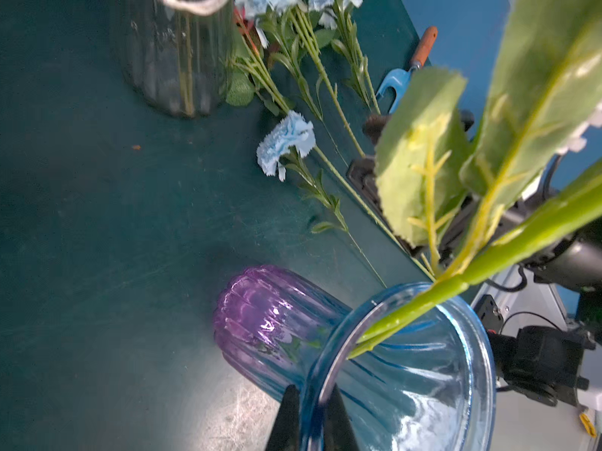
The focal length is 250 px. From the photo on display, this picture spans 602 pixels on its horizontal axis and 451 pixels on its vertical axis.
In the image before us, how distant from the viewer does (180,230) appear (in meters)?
0.26

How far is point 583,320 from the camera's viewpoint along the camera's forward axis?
0.19m

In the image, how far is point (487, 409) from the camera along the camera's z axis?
5.03 inches

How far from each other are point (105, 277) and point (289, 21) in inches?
13.00

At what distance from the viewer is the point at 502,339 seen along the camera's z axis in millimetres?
378

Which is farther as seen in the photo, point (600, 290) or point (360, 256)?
point (360, 256)

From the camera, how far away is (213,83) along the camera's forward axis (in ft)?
0.76

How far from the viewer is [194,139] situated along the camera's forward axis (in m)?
0.28

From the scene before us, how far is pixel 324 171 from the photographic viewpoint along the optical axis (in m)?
0.34

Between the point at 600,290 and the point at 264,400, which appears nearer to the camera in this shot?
the point at 600,290

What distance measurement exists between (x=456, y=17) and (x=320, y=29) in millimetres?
255

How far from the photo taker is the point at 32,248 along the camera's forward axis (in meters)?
0.22

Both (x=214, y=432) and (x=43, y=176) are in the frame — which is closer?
(x=43, y=176)

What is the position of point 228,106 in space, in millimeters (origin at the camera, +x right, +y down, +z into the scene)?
(-81, -125, 298)

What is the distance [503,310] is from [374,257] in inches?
12.67

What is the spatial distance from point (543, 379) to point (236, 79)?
1.683 feet

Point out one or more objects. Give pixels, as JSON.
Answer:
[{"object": "blue-and-purple vase", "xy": [258, 316]}]

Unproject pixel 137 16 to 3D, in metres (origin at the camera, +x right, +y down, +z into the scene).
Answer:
(-0.110, -0.131, 0.183)
